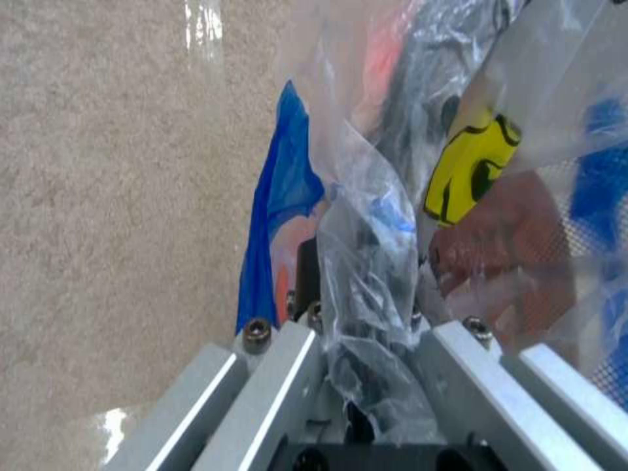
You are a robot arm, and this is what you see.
Seen from the camera, pixel column 176, row 285 lies at a depth of 34 centimeters.
Looking at pixel column 103, row 189 and pixel column 238, row 104, the camera sits closer to pixel column 103, row 189.
Pixel column 126, row 382 is at a depth of 31 centimeters.
Pixel column 47, row 114 and pixel column 103, row 189 sit about 8 centimeters from each other.
The distance between the lens and pixel column 47, row 114 is 33 centimeters.
Pixel column 113, row 226 has a depth from the camera of 33 centimeters.
Taking depth into account, pixel column 113, row 226 and pixel column 229, row 32 are 23 centimeters apart.
Pixel column 229, row 32 has a depth from the camera of 42 centimeters.
